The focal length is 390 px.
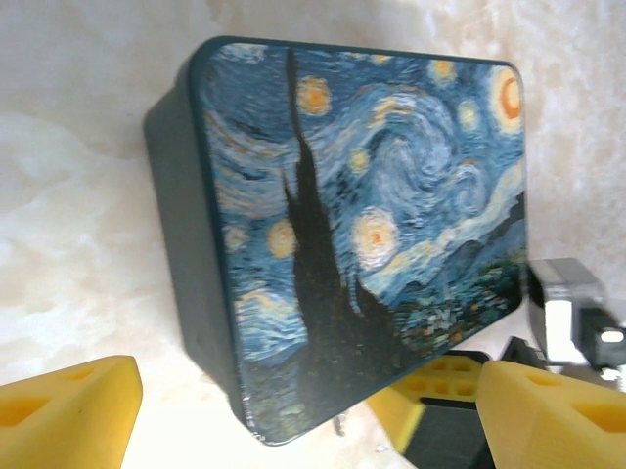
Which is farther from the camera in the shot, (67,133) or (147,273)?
(147,273)

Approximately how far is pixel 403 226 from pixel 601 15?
17.92 inches

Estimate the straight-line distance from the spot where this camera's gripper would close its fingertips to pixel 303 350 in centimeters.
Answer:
3.5

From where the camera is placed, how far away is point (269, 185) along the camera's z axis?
0.118 m

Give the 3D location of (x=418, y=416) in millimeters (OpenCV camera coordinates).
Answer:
(54, 87, 186)

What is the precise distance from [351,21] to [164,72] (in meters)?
0.119

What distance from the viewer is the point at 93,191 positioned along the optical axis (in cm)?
15.7

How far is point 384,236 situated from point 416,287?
0.029 metres

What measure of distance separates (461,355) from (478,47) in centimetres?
23.4

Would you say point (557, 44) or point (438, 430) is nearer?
point (438, 430)

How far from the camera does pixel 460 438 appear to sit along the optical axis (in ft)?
0.600

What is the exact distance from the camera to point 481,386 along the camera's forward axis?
3.66 inches

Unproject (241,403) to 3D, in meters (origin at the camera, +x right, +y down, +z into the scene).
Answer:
(-0.020, 0.052, 0.119)

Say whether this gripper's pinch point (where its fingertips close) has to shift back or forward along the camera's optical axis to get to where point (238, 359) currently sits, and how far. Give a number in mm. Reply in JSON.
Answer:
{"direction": "forward", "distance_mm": 22}

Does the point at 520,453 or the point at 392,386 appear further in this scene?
the point at 392,386

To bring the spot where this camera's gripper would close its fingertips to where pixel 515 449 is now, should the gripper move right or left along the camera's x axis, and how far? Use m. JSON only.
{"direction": "right", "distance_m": 0.042}

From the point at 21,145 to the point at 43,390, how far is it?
11.0cm

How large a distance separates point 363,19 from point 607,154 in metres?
0.395

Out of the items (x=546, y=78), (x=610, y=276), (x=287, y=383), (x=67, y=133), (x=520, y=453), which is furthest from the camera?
(x=610, y=276)

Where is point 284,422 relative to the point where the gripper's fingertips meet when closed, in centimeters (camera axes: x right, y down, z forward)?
(-0.8, 2.7, 3.3)

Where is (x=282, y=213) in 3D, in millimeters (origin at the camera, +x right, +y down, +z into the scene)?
(-8, -8, 121)

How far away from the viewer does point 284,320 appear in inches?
4.88

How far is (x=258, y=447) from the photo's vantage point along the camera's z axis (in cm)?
20.8

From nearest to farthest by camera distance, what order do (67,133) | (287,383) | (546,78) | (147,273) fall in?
(287,383), (67,133), (147,273), (546,78)

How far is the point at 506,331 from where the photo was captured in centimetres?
34.6

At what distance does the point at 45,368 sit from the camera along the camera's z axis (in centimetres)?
15.1

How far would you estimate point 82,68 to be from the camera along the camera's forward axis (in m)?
0.152
